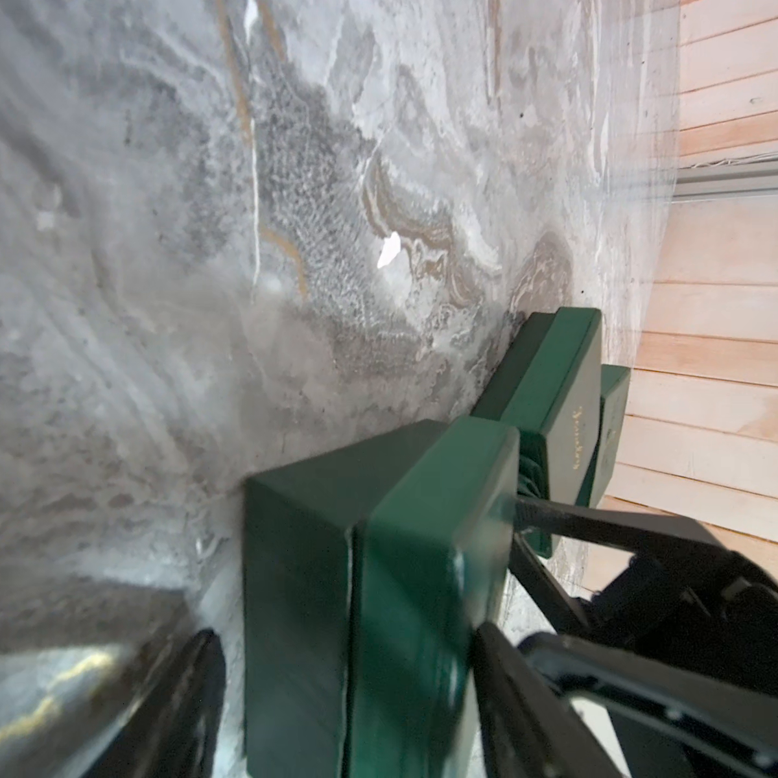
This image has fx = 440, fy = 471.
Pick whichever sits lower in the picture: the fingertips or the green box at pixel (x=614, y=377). The fingertips.
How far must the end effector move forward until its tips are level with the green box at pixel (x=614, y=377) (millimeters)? Roughly 205 mm.
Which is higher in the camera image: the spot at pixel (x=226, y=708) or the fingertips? The fingertips.
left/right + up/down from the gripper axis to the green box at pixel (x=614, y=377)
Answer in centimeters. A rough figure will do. 18 cm to the right / 3 cm down.
